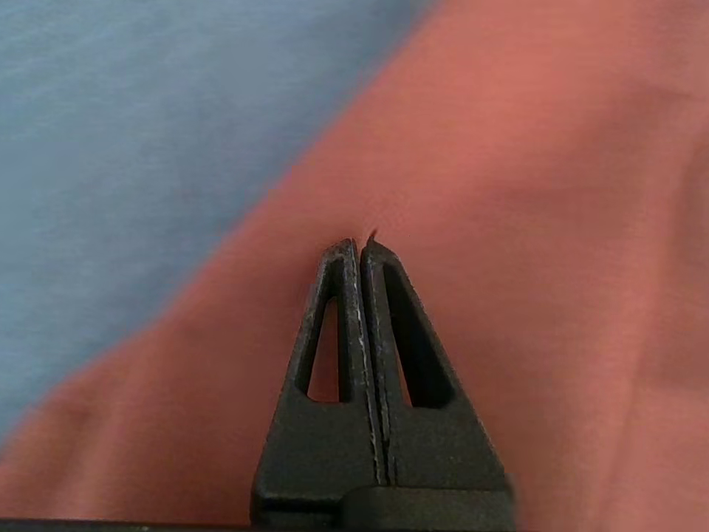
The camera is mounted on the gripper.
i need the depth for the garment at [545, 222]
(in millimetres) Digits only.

150

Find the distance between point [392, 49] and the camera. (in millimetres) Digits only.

153

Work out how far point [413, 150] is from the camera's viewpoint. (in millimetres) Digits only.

146

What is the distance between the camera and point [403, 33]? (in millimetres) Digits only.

155

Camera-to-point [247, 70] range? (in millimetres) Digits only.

137

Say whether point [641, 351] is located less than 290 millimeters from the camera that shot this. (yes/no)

yes

